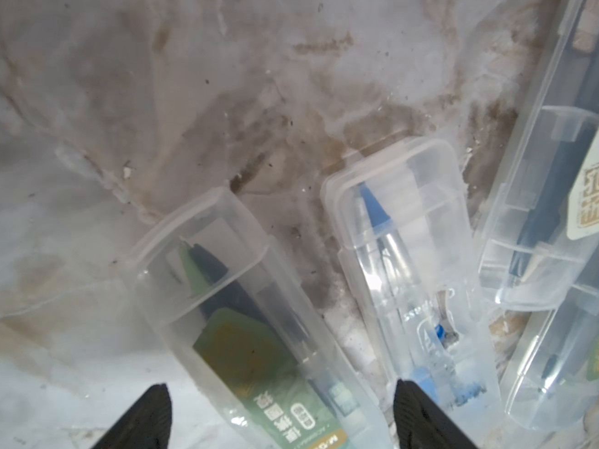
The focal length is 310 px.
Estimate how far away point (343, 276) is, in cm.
11.9
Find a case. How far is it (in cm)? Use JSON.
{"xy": [395, 205], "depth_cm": 11.4}
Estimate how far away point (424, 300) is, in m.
0.129
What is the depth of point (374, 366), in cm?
13.5
